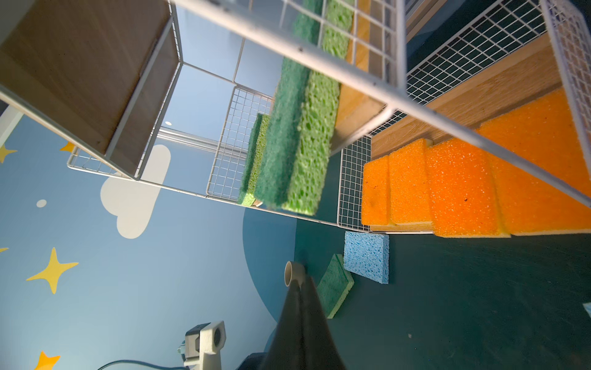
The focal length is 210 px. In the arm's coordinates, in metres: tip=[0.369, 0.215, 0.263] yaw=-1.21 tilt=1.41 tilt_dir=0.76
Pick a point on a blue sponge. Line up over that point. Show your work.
Blue sponge: at (366, 247)
Where the gripper would land: (579, 324)
Error right in the picture ≈ -0.212 m
Error up in the picture ≈ 0.132 m
Picture right, in the arm's axes = (cos(yaw), sin(yaw)) = (cos(-1.21), sin(-1.21)) = (0.353, -0.936)
Picture up, in the arm's axes = (-sin(yaw), cos(yaw)) = (0.936, 0.353)
Move = error right × picture right + error up × picture up = -0.212 × (0.353, -0.936) + 0.132 × (0.936, 0.353) = (0.049, 0.245) m
Target = tip + move = (0.369, 0.215) + (0.049, 0.245) = (0.418, 0.460) m
Length of the move = √(0.049² + 0.245²) = 0.250 m
Lined up to begin with (within 0.02 m)? 0.250 ≥ 0.02, so no
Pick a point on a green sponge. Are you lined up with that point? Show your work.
Green sponge: at (335, 285)
Where the gripper would land: (579, 324)
Error right in the picture ≈ -0.332 m
Error up in the picture ≈ 0.092 m
Picture right, in the arm's axes = (cos(yaw), sin(yaw)) = (cos(-1.21), sin(-1.21)) = (0.353, -0.936)
Picture up, in the arm's axes = (-sin(yaw), cos(yaw)) = (0.936, 0.353)
Move = error right × picture right + error up × picture up = -0.332 × (0.353, -0.936) + 0.092 × (0.936, 0.353) = (-0.031, 0.343) m
Target = tip + move = (0.369, 0.215) + (-0.031, 0.343) = (0.338, 0.558) m
Length of the move = √((-0.031)² + 0.343²) = 0.344 m
Lined up (within 0.02 m)? 0.344 ≥ 0.02, so no
